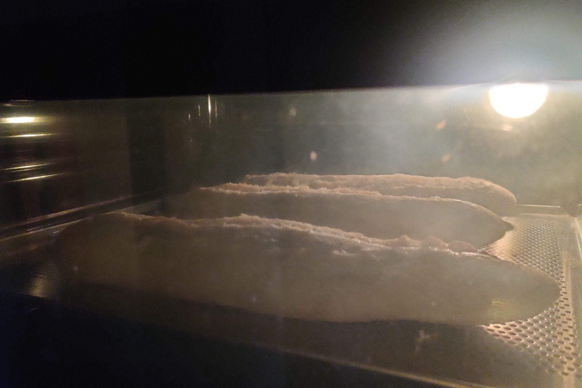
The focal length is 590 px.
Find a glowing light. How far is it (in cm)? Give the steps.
Pixel: (517, 99)
Opposite edges: (489, 101), (546, 96)
Apparent size = √((546 - 489)² + (101 - 96)²) = 57 px
Actual size ≈ 5.7 cm
Distance from the camera = focal length · actual size / apparent size = 590 · 5.7 / 57 = 59.0 cm
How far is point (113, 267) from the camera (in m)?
0.42
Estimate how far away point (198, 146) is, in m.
0.69
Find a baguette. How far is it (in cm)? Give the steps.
Pixel: (299, 270)
Opposite edges: (57, 243), (558, 293)
Apparent size = √((558 - 57)² + (293 - 243)²) = 503 px
Actual size ≈ 33.3 cm
Distance from the camera = focal length · actual size / apparent size = 590 · 33.3 / 503 = 39.1 cm
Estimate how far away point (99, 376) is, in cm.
36.3
